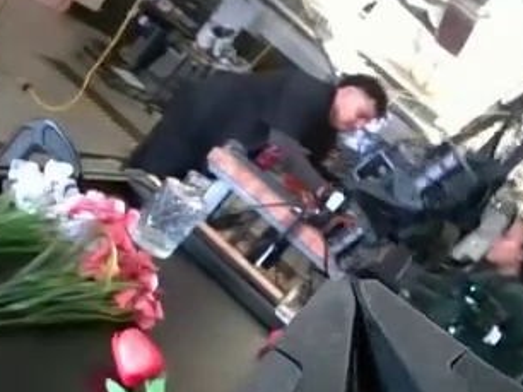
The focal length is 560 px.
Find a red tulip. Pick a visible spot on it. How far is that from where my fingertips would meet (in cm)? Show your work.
Where the fingertips would meet: at (357, 308), depth ≈ 11.0 cm
Red tulip: at (137, 355), depth ≈ 42.8 cm
Ahead = object depth - fingertip depth = 42.8 - 11.0 = 31.8 cm
Right of the fingertips ≈ -14.1 cm
Down from the fingertips ≈ 9.2 cm
Straight-line distance = √(ahead² + right² + down²) = √(31.8² + (-14.1)² + 9.2²) = 36.0 cm
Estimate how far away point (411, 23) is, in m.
4.902
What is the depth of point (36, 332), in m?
0.403
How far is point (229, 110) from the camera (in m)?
2.040
